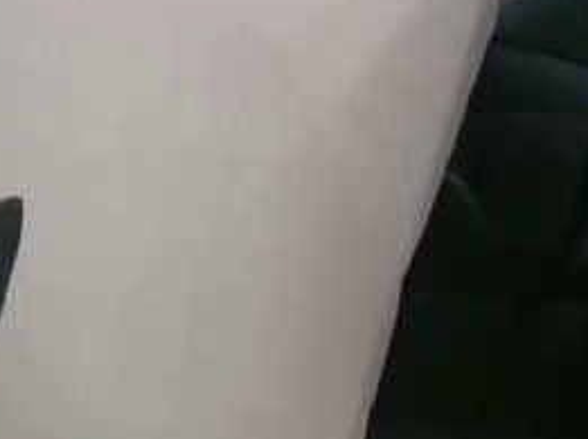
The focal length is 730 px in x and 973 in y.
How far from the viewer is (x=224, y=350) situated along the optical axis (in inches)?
20.92

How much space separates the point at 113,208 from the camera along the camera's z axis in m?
0.502

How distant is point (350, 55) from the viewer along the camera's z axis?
0.455 metres

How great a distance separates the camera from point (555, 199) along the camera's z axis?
1.400 ft

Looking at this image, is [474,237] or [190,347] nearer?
[474,237]

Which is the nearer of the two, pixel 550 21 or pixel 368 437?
pixel 550 21

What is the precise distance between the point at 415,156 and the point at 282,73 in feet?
0.307

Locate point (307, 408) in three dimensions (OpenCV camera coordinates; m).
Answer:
(0.010, 0.105, 0.542)

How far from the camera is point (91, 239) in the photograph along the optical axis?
512 millimetres

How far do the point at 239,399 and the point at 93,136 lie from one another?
0.181 m

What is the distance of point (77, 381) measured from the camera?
21.75 inches

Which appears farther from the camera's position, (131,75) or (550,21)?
(131,75)

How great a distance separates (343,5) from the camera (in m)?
0.447

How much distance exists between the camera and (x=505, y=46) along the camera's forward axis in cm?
39.2

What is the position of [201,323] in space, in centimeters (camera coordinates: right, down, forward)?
(-6.7, 5.6, 52.6)

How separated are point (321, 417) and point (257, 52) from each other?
0.210 meters

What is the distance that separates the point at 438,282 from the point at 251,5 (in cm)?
17.0

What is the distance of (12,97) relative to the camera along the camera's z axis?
48.4cm

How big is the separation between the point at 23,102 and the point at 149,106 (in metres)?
0.088

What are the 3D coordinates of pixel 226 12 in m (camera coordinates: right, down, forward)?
(-0.042, -0.096, 0.453)

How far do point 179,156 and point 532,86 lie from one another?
22.3 cm
